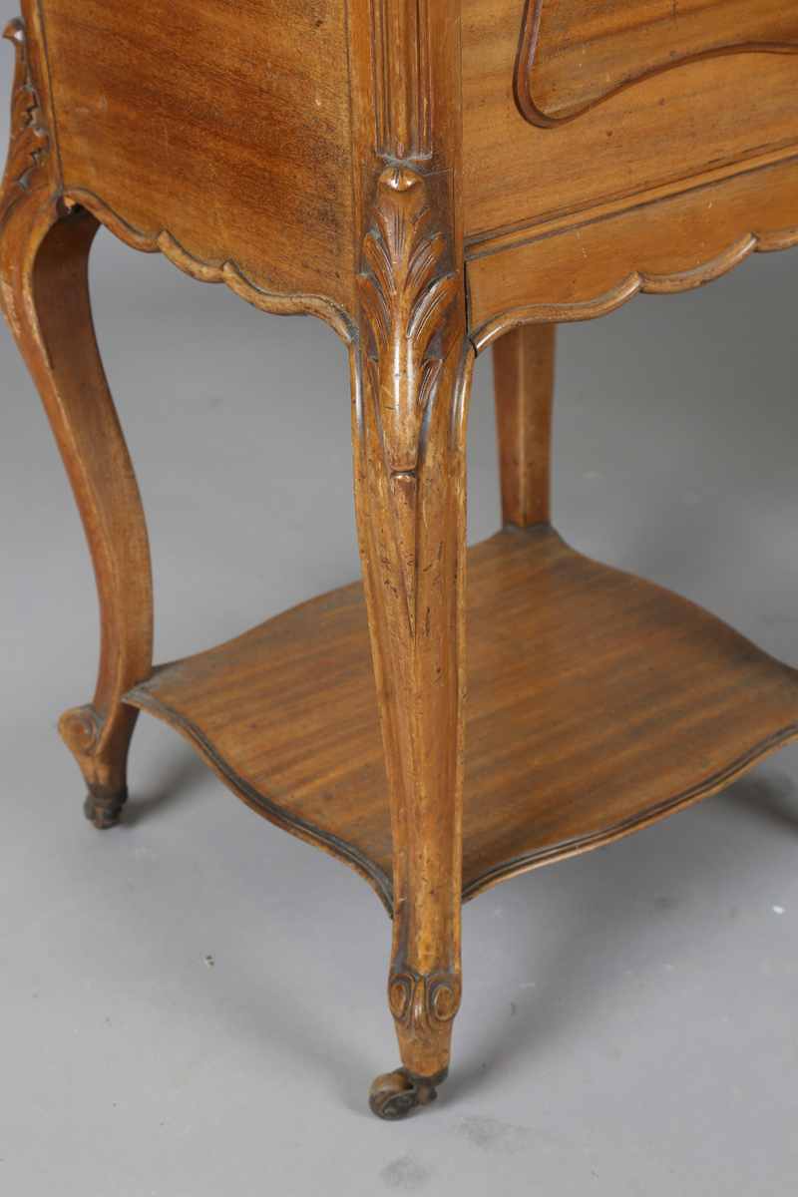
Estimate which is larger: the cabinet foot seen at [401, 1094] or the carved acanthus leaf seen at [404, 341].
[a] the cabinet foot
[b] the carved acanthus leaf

b

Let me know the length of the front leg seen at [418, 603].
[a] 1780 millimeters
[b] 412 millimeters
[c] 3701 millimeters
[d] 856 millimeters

b

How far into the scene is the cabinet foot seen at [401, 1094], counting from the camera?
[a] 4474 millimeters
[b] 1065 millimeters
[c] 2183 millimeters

b

